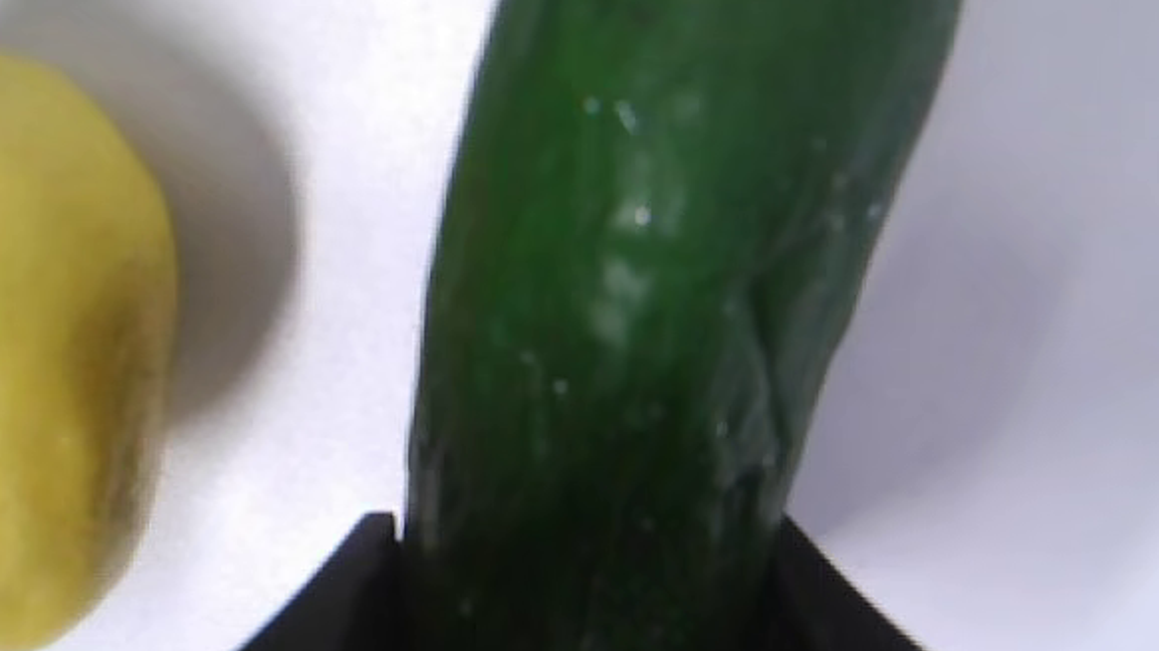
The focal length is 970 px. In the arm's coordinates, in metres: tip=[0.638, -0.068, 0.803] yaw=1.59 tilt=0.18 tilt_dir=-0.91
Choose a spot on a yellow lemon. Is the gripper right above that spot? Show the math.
Yellow lemon: at (56, 261)
Going straight down, the gripper lands at: (566, 575)
Gap right in the picture ≈ -0.044 m
Gap up in the picture ≈ 0.046 m
Picture right, in the arm's axes = (cos(yaw), sin(yaw)) = (cos(1.59), sin(1.59)) = (-0.019, 1.000)
Picture up, in the arm's axes = (-sin(yaw), cos(yaw)) = (-1.000, -0.019)
Move = gap right · picture right + gap up · picture up = -0.044 · (-0.019, 1.000) + 0.046 · (-1.000, -0.019) = (-0.045, -0.045) m
New position = tip + move = (0.638, -0.068) + (-0.045, -0.045) = (0.593, -0.113) m
Distance to move = √((-0.045)² + (-0.045)²) = 0.064 m
Lined up (within 0.02 m)? 0.064 ≥ 0.02, so no
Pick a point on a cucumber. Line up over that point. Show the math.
Cucumber: at (701, 102)
Going straight down, the gripper lands at: (566, 575)
Gap right in the picture ≈ 0.012 m
Gap up in the picture ≈ 0.065 m
Picture right, in the arm's axes = (cos(yaw), sin(yaw)) = (cos(1.59), sin(1.59)) = (-0.019, 1.000)
Picture up, in the arm's axes = (-sin(yaw), cos(yaw)) = (-1.000, -0.019)
Move = gap right · picture right + gap up · picture up = 0.012 · (-0.019, 1.000) + 0.065 · (-1.000, -0.019) = (-0.065, 0.011) m
New position = tip + move = (0.638, -0.068) + (-0.065, 0.011) = (0.573, -0.057) m
Distance to move = √((-0.065)² + 0.011²) = 0.066 m
Lined up before moving (within 0.02 m)? 0.066 ≥ 0.02, so no
